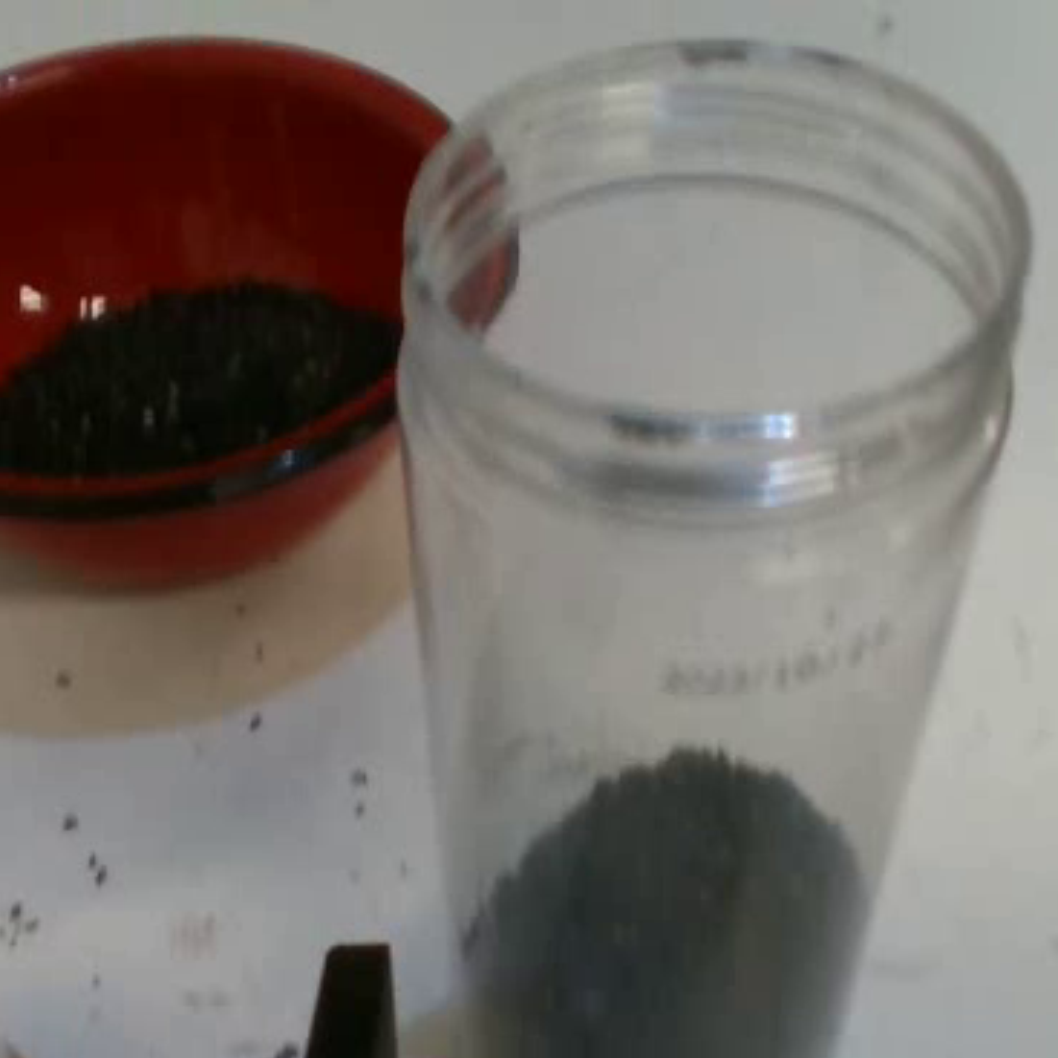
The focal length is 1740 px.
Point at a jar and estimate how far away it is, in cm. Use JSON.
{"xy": [696, 632], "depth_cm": 17.7}
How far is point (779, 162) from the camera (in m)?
0.202
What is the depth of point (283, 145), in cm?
41.7
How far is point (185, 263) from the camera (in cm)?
44.0
